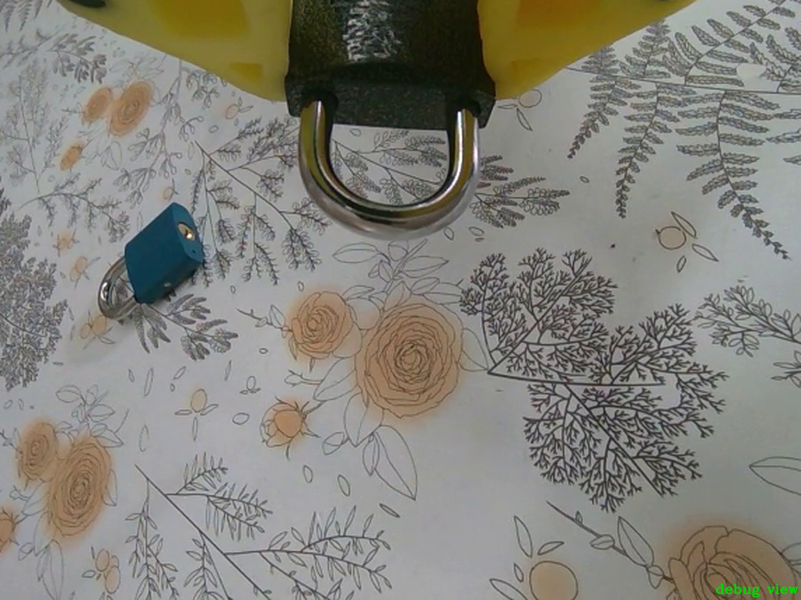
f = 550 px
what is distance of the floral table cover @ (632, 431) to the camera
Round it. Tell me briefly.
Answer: The depth of the floral table cover @ (632, 431) is 15 centimetres.
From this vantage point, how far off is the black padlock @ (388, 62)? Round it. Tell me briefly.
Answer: The distance between the lens and the black padlock @ (388, 62) is 8 centimetres.
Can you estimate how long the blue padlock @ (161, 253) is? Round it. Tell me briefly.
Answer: Lengthwise, the blue padlock @ (161, 253) comes in at around 6 centimetres.
